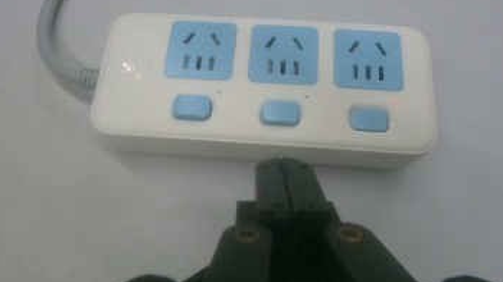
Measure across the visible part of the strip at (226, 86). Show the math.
Physical size ~ 16.3 cm
Opposite edges: (99, 78), (434, 100)
Size in pixels = sqrt((434 - 99)**2 + (100 - 78)**2) = 336 px
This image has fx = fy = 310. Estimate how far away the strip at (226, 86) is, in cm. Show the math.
Depth = focal length * physical size / size in pixels = 310 * 16.3 / 336 = 15.0 cm
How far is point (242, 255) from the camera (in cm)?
6.6
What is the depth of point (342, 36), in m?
0.158
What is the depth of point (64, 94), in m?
0.185
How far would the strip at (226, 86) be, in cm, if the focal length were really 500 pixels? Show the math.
Depth = focal length * physical size / size in pixels = 500 * 16.3 / 336 = 24.3 cm
